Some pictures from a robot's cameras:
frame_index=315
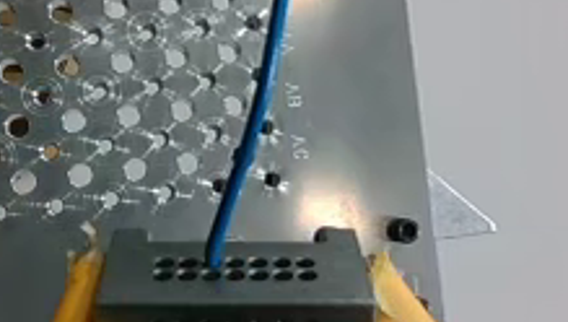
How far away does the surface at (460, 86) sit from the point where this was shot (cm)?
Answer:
33.6 cm.
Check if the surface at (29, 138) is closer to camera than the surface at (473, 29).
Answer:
Yep.
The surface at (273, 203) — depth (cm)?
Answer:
29.2 cm.
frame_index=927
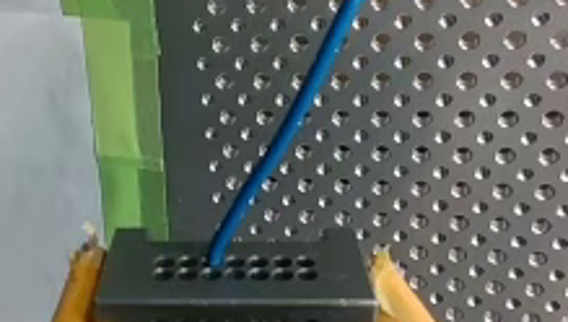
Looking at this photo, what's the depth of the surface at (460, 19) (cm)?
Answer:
37.3 cm.
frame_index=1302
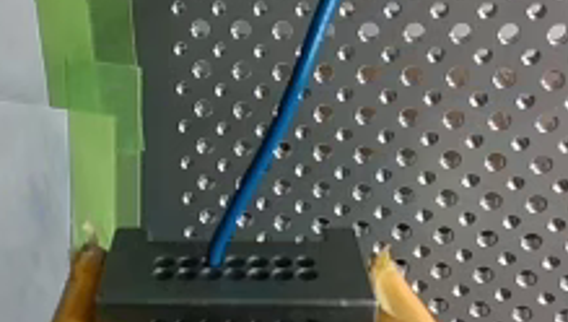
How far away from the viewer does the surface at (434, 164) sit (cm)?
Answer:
38.1 cm.
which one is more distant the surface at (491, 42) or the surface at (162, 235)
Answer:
The surface at (162, 235).
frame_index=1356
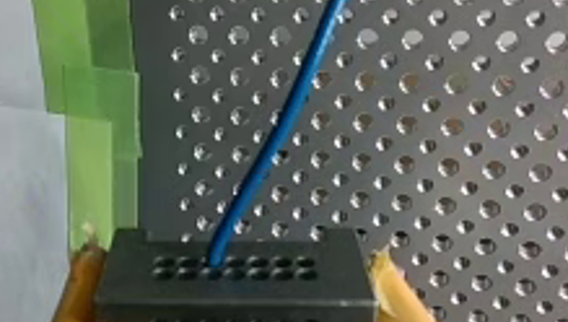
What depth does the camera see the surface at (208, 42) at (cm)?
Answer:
37.3 cm.
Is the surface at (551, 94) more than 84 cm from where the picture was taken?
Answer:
Nope.
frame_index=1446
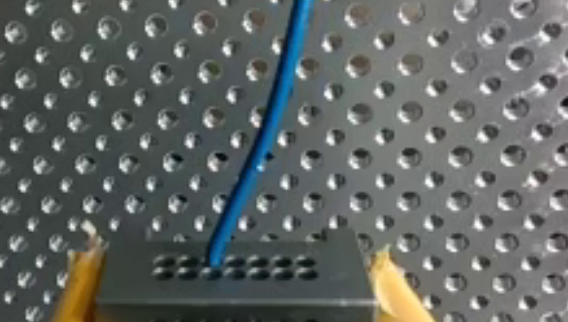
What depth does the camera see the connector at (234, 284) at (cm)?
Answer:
11.5 cm.
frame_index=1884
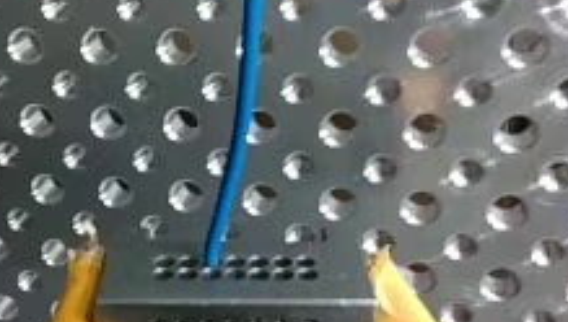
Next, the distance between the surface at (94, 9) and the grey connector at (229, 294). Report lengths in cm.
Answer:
10.2 cm.
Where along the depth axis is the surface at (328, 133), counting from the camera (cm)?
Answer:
19.5 cm.
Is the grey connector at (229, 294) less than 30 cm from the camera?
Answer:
Yep.
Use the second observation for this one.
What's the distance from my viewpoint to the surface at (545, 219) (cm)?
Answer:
41.5 cm.
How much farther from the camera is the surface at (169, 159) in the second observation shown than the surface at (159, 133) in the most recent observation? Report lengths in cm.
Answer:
23.3 cm.
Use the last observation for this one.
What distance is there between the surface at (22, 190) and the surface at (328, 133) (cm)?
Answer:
8.7 cm.
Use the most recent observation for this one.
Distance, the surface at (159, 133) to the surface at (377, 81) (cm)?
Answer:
5.7 cm.
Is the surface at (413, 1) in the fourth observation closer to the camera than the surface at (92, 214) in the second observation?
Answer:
Yep.
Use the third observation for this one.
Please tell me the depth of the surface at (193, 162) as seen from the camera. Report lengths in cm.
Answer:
40.1 cm.
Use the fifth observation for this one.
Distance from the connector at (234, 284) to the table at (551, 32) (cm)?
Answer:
23.0 cm.
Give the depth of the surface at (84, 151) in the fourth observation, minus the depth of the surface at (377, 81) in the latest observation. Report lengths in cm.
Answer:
21.9 cm.
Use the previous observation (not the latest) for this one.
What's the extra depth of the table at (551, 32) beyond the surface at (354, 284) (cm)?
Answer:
19.1 cm.
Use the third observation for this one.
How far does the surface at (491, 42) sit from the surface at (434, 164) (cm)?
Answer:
6.3 cm.
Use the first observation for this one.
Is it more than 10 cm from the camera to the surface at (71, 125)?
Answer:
Yep.
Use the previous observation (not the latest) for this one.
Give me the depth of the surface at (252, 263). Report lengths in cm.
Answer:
12.0 cm.
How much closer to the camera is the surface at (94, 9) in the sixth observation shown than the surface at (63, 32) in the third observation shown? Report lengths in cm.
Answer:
19.6 cm.
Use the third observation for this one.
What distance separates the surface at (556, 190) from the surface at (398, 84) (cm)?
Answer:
8.9 cm.
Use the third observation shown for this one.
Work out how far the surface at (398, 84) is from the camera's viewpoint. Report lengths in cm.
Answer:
36.9 cm.
